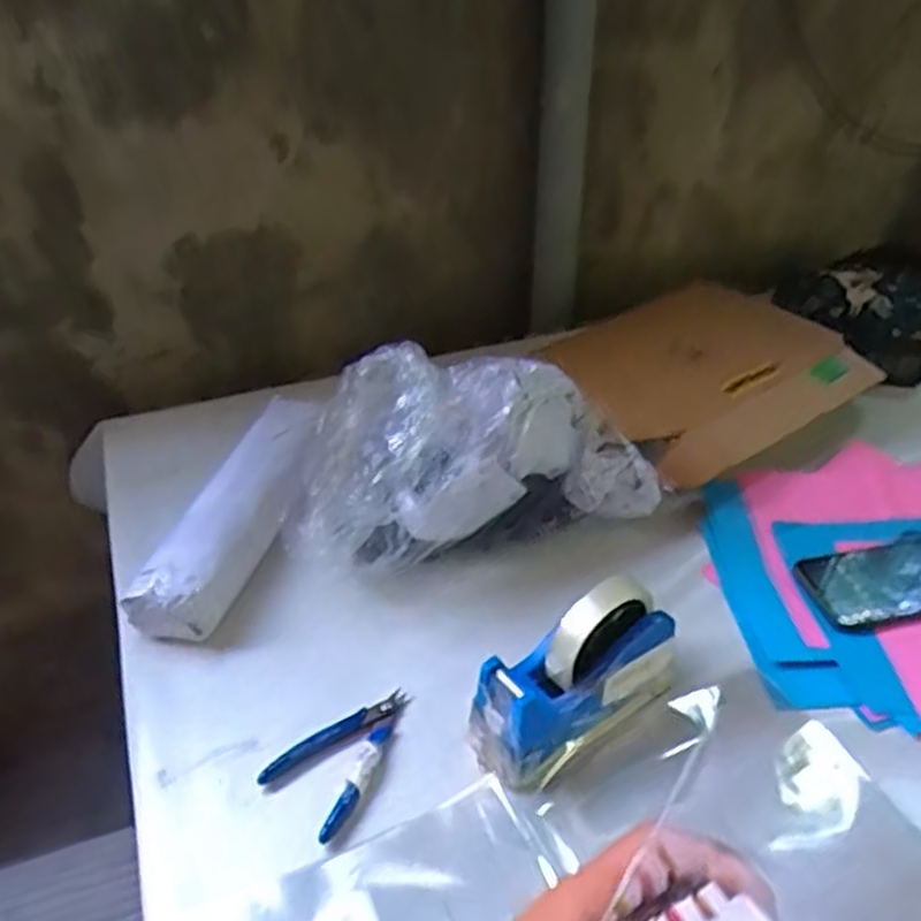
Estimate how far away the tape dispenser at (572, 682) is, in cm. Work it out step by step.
Endpoints: (480, 767), (671, 616)
Actual size ≈ 17.4 cm
Apparent size = √((671 − 480)² + (767 − 616)²) = 243 px
Focal length ≈ 820 px
Distance from the camera = focal length × actual size ÷ apparent size = 820 × 17.4 ÷ 243 = 58.7 cm
